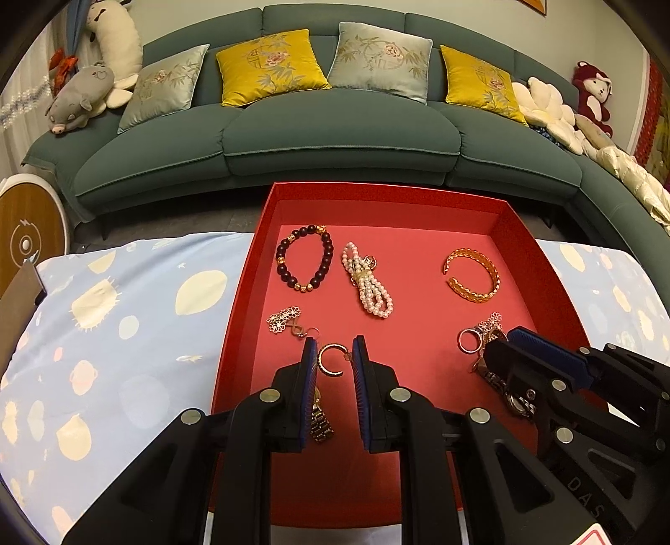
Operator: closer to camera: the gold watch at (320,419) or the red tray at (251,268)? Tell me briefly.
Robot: The gold watch, by the look of it.
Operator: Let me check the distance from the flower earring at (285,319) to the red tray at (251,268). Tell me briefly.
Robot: Looks like 4 cm.
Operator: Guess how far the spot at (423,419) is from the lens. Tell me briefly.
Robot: The camera is 7 cm from the spot at (423,419).
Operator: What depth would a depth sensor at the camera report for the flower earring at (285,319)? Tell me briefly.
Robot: About 18 cm.
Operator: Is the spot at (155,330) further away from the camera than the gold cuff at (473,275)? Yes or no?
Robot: No.
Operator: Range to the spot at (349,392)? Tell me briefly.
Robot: About 15 cm from the camera.
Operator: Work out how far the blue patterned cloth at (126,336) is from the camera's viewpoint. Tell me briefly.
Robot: I'd say 16 cm.
